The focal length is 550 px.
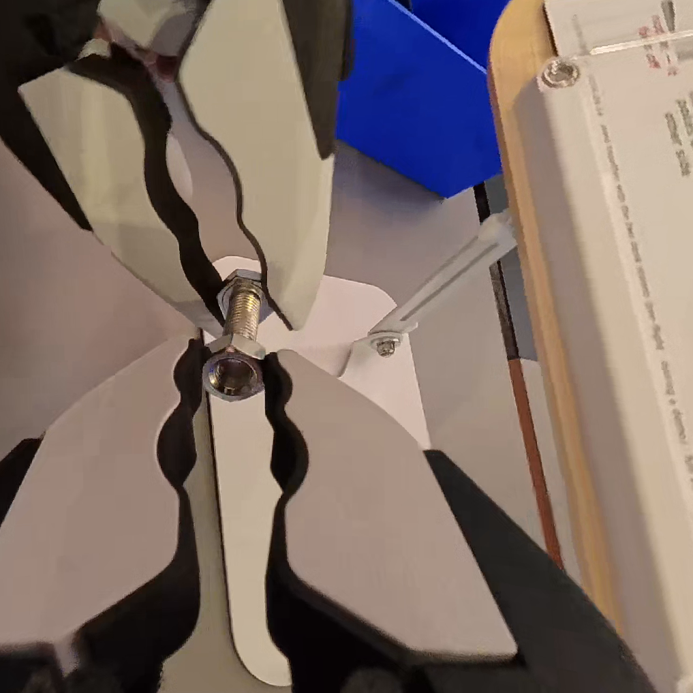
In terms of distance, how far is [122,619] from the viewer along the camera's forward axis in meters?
0.060

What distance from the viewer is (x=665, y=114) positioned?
22.5 cm

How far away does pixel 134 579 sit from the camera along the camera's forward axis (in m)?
0.065

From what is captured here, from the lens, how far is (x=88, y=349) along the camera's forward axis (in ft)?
0.785

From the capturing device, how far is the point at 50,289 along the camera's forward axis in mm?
235

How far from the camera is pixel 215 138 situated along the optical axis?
5.30 inches

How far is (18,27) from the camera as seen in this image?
0.392 ft

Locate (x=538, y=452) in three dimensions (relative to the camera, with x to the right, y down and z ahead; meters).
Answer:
(0.148, 0.089, 0.485)

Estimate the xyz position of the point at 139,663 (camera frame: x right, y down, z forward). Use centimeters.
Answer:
(-2.8, 4.3, 6.7)

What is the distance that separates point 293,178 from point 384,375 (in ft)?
0.805

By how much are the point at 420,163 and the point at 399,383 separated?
185 mm

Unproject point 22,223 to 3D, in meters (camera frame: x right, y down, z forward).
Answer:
(-0.152, -0.058, 0.235)

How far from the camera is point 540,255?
21.1 cm

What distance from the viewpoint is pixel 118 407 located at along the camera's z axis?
3.77 inches
